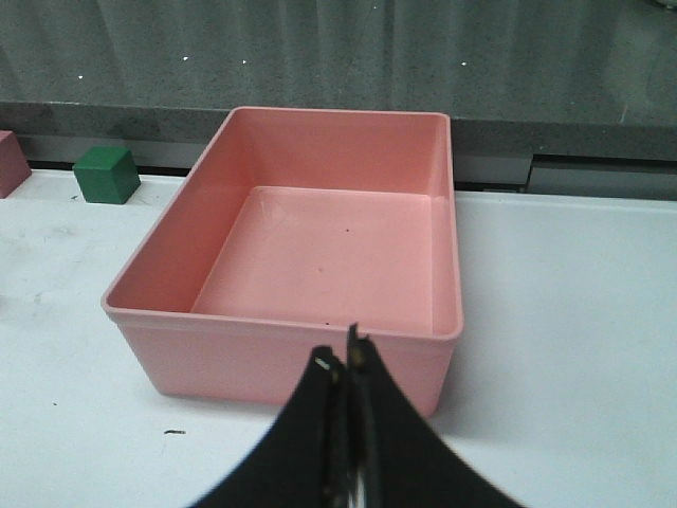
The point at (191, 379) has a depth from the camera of 39.2 cm.
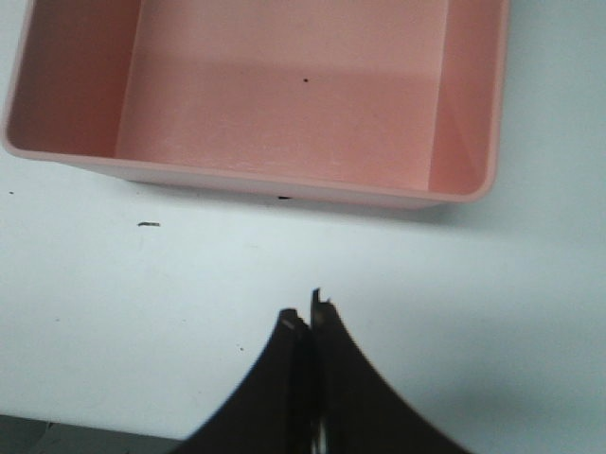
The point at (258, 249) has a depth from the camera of 32.4 cm.
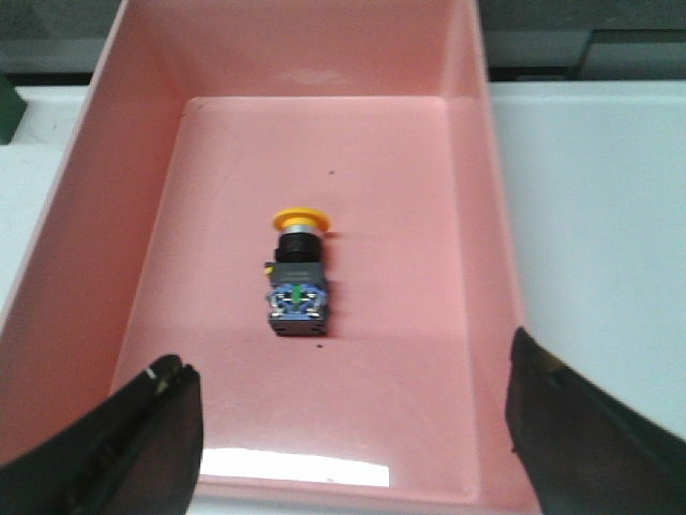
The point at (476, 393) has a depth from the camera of 30.5 cm.
